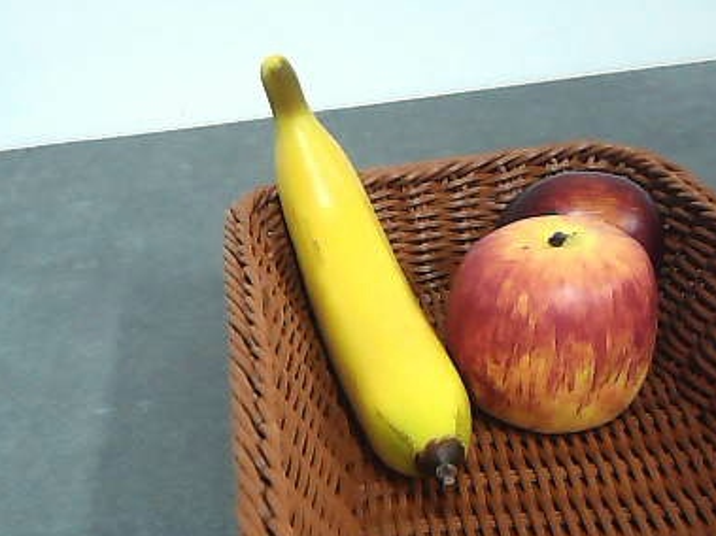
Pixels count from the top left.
What does the long yellow banana measure across? Give it in centimeters. Answer in JSON.

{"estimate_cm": 3.7}

Can you tell how far the long yellow banana is from the camera? Give it in centimeters. Answer in JSON.

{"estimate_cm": 27.6}

depth from camera for the red-and-yellow streaked apple seen at (552, 312)
Give it in centimeters. Answer in JSON.

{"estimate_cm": 27.7}

